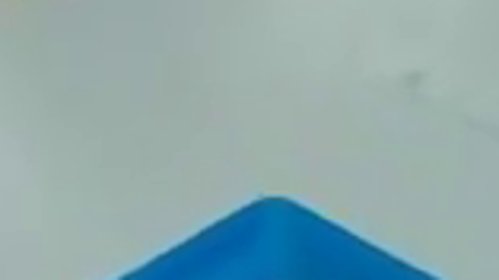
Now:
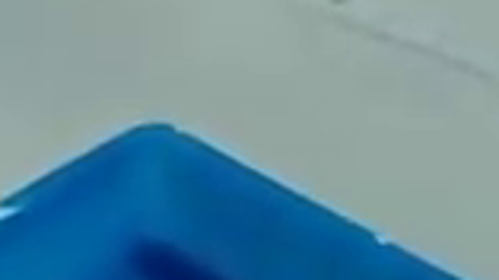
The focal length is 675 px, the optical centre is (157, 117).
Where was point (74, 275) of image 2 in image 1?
out of view
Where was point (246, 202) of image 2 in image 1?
[347, 260]
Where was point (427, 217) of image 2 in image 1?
[487, 273]
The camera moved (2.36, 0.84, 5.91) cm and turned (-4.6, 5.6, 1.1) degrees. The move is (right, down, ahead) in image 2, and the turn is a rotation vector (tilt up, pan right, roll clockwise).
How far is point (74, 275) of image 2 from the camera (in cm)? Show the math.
In image 1: out of view, so can't triangulate
Depth by eye ≈ 23.1 cm
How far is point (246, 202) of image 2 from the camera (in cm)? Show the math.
In image 1: (347, 260)
Lens distortion: too large to triangulate
Depth by eye ≈ 21.1 cm
